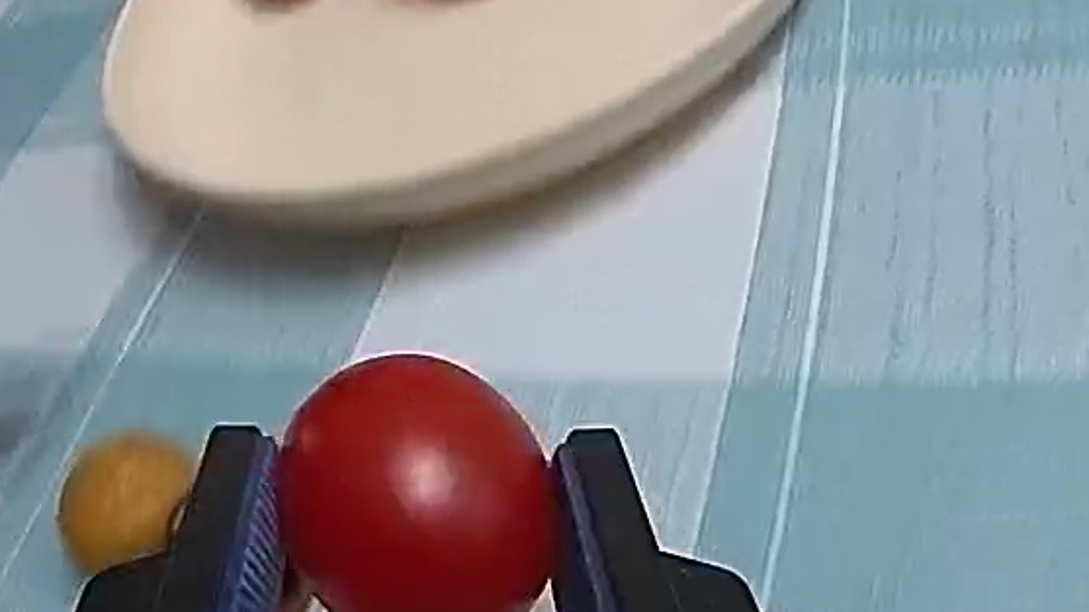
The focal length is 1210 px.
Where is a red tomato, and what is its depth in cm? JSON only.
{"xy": [413, 487], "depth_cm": 10.9}
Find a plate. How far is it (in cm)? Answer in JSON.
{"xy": [380, 100], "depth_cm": 28.7}
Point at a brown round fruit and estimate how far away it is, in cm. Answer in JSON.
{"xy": [120, 497], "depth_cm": 19.7}
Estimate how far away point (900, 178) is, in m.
0.209
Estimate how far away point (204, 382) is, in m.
0.247
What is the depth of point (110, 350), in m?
0.267
